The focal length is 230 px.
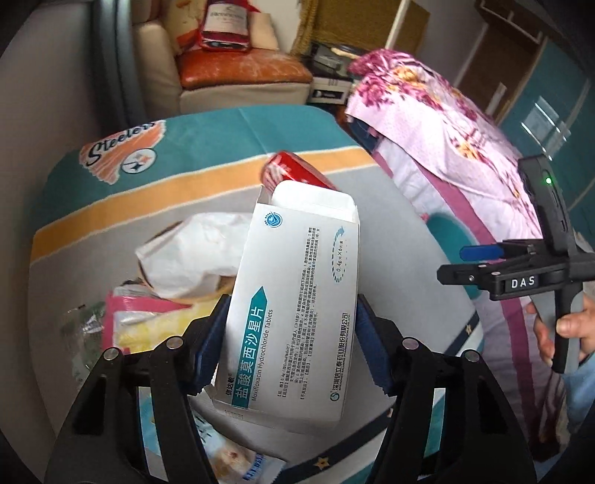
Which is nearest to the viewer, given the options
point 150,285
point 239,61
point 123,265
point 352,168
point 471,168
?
point 150,285

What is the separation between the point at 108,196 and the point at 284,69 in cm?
99.6

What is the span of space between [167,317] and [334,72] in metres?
1.736

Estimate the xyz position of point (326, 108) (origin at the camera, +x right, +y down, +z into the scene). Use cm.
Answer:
(24.5, -92.9, 138.8)

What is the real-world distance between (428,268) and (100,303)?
41.5 cm

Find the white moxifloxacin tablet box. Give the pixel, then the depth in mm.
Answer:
(294, 298), 100 mm

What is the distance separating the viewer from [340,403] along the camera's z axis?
0.262ft

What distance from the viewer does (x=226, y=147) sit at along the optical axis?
32.1cm

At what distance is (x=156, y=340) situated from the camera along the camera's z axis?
13.4 cm

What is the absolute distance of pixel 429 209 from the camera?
23.68 inches

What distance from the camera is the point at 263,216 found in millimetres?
118

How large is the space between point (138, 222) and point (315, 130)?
34.4 centimetres

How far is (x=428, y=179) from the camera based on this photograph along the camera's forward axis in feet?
1.861

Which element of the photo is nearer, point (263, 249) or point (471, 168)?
point (263, 249)

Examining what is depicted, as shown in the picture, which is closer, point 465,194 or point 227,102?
point 465,194

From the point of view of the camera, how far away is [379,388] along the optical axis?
189mm

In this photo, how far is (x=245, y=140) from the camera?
1.109 feet

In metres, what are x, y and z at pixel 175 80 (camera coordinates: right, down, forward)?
(-0.460, -0.643, 0.655)

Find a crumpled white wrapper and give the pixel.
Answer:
(193, 253)
